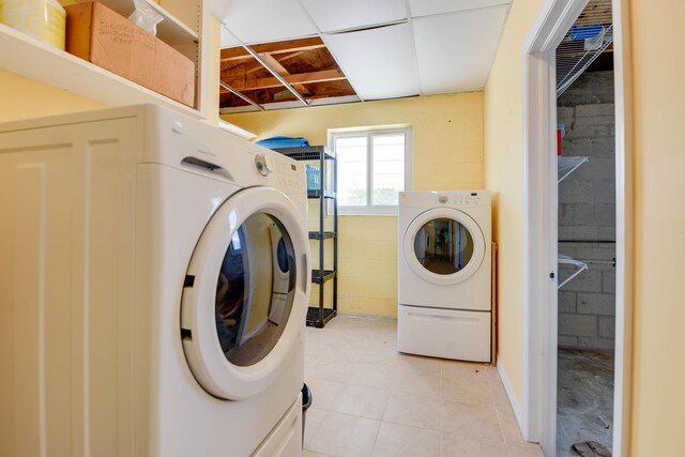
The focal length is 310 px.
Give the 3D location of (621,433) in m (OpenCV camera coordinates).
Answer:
(0.64, 0.48, 0.72)

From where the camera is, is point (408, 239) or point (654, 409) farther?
point (408, 239)

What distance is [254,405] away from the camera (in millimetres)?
855

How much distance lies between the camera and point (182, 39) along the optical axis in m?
1.44

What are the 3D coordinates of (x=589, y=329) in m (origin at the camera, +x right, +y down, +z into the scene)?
(1.97, 0.80, 2.48)

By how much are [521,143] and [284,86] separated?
86.0 inches

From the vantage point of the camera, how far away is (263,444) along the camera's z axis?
3.00ft

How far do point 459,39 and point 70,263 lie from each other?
2421 mm

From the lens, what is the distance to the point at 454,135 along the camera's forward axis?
2.99m

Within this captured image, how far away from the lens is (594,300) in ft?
8.07

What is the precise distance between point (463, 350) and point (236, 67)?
2946 millimetres

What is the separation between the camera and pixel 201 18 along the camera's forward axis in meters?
1.44

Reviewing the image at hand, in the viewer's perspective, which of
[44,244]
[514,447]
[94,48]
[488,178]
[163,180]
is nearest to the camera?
[163,180]

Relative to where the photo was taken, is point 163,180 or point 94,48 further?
point 94,48

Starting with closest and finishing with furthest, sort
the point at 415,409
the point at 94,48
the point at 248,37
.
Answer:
the point at 94,48
the point at 415,409
the point at 248,37

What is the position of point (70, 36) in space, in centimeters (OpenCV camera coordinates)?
(-85, -60, 97)

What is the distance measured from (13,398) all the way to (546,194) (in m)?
1.92

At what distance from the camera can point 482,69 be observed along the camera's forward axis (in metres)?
2.50

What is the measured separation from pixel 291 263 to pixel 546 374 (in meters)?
1.28

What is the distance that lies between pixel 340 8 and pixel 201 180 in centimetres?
170

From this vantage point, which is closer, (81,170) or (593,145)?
(81,170)

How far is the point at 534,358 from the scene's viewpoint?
142 centimetres

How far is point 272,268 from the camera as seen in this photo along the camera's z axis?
3.27ft
